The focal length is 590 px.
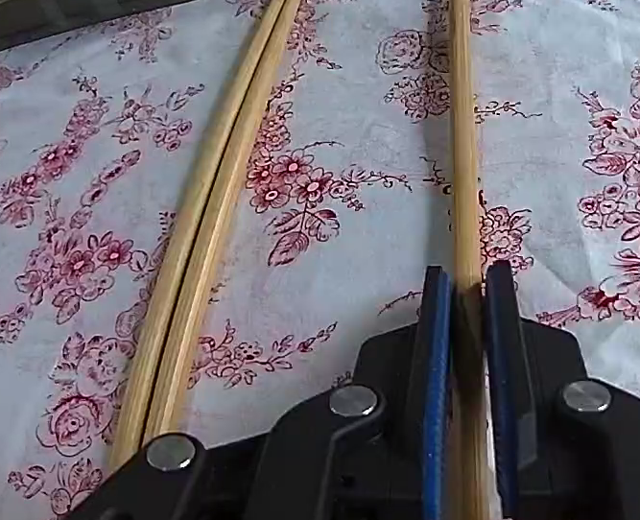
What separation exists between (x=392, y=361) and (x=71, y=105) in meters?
0.171

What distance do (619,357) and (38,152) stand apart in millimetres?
196

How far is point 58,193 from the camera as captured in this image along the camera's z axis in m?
0.184

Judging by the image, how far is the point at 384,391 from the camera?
0.302 feet

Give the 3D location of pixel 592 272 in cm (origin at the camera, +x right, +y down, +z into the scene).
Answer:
(6.1, 0.4, 12.4)

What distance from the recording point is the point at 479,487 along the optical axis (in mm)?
109

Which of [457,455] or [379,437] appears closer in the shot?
[379,437]

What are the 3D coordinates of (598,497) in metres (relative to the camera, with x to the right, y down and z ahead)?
(0.033, 0.032, 0.066)

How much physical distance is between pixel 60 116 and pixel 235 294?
114mm

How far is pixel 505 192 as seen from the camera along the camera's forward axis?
0.141 m

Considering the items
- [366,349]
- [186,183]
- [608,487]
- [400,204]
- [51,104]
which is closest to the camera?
[608,487]

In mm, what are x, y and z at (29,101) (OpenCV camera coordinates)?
(-123, -57, 218)

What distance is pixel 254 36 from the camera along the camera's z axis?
187mm

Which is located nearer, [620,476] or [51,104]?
[620,476]

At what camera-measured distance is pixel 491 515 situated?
106 mm

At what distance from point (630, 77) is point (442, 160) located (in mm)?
63

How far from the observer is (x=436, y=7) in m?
0.185

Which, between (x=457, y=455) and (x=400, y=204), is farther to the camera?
(x=400, y=204)

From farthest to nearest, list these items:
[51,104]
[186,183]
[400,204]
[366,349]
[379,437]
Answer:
[51,104] > [186,183] > [400,204] > [366,349] > [379,437]

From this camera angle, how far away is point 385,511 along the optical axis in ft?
0.244

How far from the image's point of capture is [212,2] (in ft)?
0.719

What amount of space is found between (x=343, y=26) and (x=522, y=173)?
0.087 metres

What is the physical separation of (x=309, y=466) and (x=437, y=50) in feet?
0.461
